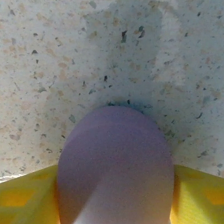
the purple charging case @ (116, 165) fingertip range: 2.6 centimetres
